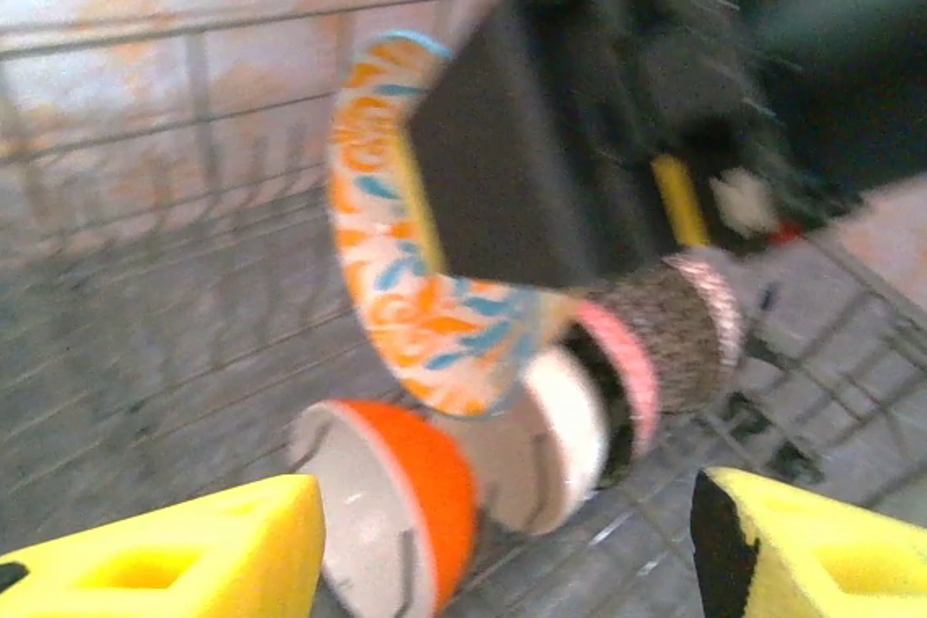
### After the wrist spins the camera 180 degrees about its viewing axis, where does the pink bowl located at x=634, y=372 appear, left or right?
Left.

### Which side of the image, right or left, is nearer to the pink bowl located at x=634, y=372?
Right.

